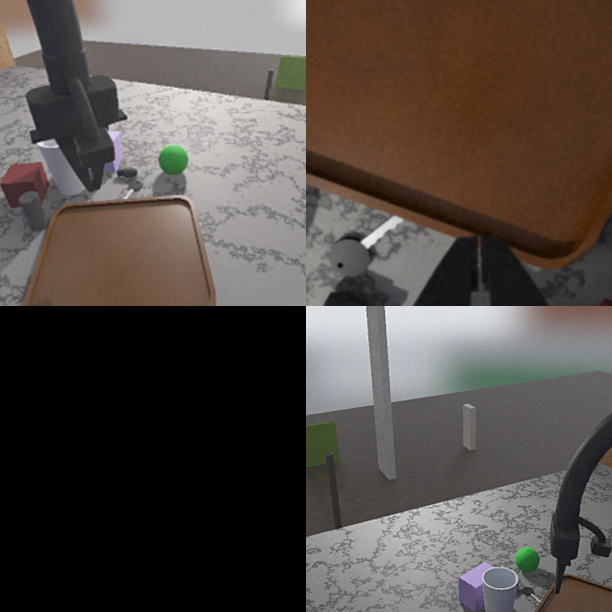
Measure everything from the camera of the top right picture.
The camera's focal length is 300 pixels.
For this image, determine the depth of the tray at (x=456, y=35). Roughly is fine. about 16 cm
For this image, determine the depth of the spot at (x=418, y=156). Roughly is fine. about 18 cm
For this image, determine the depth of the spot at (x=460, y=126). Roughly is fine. about 17 cm
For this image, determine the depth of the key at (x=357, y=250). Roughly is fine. about 20 cm
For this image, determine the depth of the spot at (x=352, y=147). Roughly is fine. about 18 cm
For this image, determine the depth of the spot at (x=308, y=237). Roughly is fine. about 21 cm
